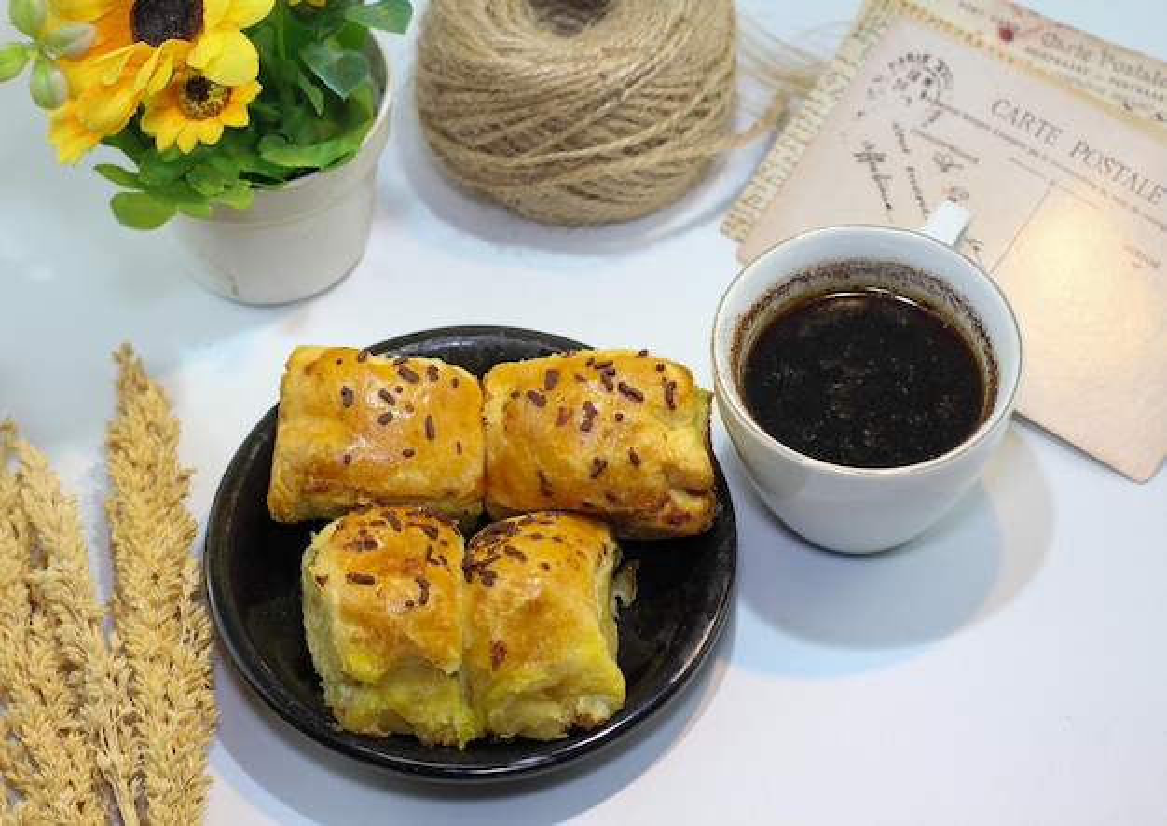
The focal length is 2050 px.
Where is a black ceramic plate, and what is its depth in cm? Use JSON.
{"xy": [276, 621], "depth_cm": 57.8}
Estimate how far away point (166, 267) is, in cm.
68.8
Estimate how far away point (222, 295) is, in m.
0.677
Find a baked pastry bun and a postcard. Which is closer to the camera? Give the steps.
Baked pastry bun: at (390, 623), depth ≈ 53.5 cm
Postcard: at (1024, 213), depth ≈ 66.1 cm
Compare the depths: 53.5 < 66.1
Closer to the camera: baked pastry bun
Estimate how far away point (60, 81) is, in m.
0.568
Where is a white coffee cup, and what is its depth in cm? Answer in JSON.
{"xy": [858, 487], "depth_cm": 55.7}
